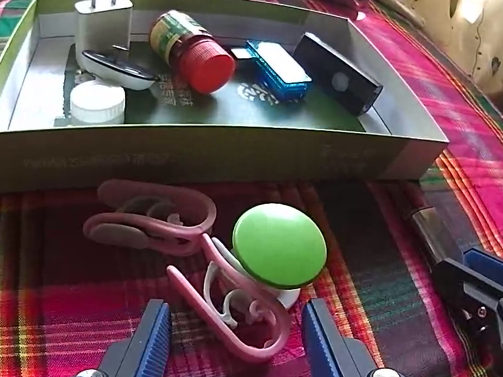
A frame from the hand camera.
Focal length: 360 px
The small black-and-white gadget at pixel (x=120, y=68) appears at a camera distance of 6.6 inches.
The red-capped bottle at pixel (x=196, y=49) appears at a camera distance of 7.3 inches.
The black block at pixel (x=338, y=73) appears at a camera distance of 8.8 inches.
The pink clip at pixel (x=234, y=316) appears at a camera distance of 4.8 inches.
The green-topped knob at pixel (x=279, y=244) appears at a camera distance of 4.8 inches.
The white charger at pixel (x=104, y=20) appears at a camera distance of 7.0 inches.
